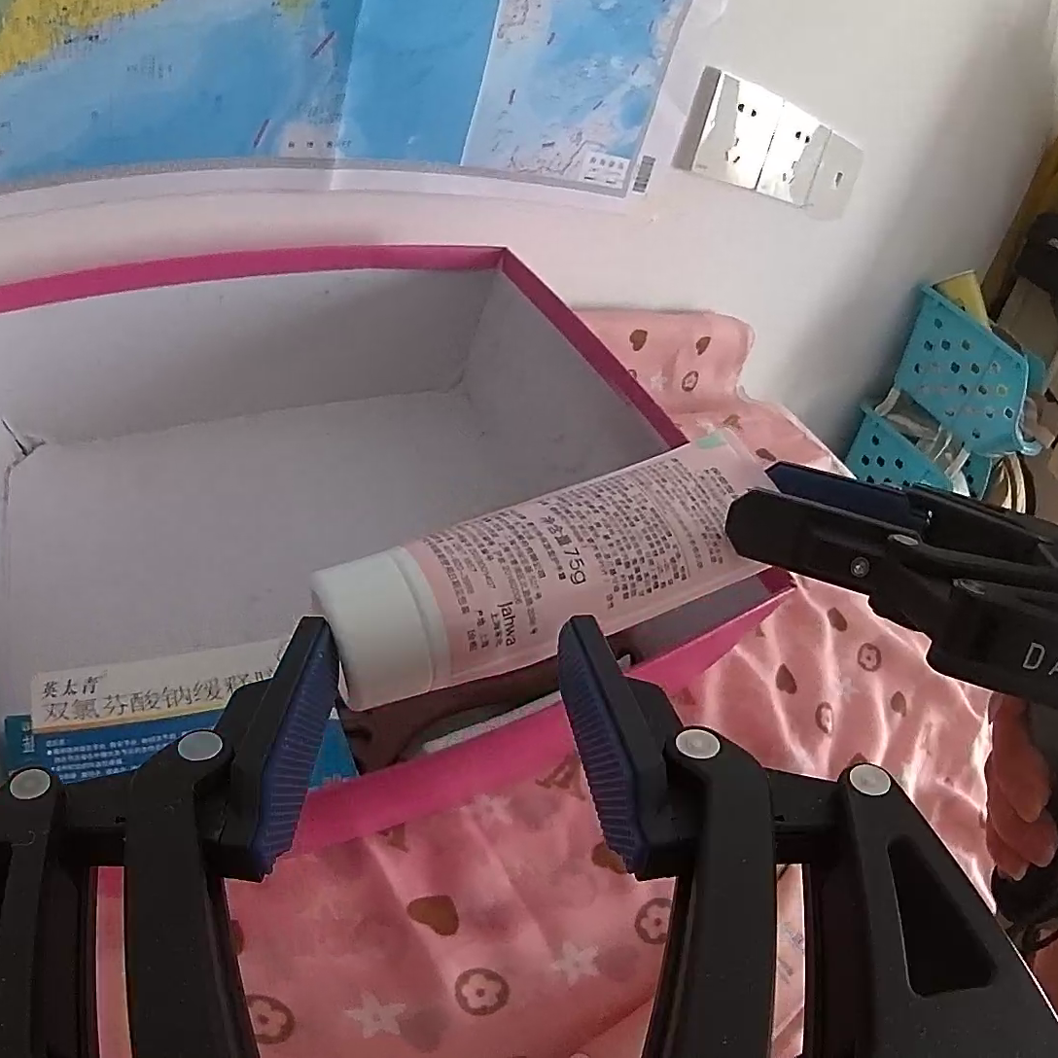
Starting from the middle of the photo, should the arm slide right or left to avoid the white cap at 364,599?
right
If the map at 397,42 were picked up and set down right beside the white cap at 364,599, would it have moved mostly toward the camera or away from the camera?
toward the camera
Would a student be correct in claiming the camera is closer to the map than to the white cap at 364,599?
no
